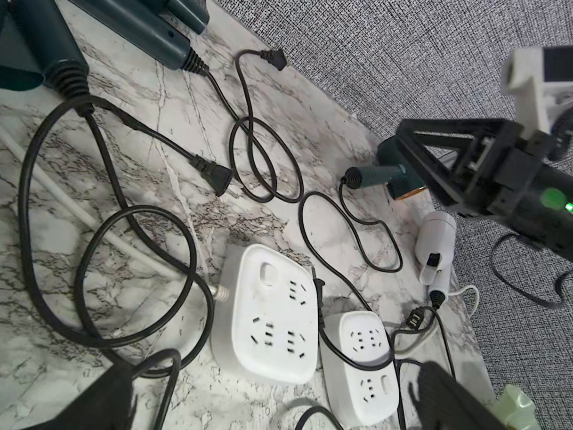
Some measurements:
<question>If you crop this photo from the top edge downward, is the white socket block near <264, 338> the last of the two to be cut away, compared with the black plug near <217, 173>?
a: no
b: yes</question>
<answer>b: yes</answer>
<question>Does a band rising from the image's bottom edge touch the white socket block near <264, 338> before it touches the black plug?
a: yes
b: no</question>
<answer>a: yes</answer>
